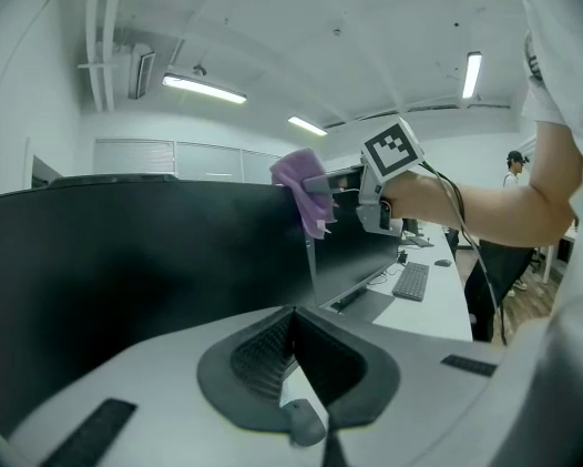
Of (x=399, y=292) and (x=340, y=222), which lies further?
(x=399, y=292)

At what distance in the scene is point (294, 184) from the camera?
0.992ft

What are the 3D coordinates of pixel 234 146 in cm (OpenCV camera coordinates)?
(-104.9, -158.4, 275.6)

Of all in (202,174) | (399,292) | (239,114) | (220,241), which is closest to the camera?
(220,241)

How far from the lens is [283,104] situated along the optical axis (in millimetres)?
3273

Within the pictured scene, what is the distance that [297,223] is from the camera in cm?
30.6

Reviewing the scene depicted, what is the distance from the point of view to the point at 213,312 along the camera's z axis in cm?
17.5

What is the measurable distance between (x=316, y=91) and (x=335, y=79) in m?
0.446

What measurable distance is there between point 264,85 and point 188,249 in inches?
147.25

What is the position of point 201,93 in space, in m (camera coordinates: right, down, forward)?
(-1.570, -2.410, 2.142)

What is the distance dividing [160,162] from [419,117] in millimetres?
5379

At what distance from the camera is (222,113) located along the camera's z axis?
2.491 meters

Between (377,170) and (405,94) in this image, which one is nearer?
(377,170)

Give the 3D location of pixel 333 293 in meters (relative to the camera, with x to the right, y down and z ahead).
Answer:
(0.124, 0.180, 0.480)

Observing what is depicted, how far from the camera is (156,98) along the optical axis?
1.662 meters

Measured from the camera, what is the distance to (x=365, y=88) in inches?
102.89

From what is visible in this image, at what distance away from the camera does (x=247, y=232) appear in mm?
223

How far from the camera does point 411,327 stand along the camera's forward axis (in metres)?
0.444

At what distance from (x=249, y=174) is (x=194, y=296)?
322.5 cm

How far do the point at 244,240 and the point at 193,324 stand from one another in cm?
11.8

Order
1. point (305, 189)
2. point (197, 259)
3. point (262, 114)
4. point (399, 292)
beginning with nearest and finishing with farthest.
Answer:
point (197, 259) → point (305, 189) → point (399, 292) → point (262, 114)

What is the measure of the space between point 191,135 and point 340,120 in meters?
3.898

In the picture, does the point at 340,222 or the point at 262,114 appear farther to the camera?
the point at 262,114
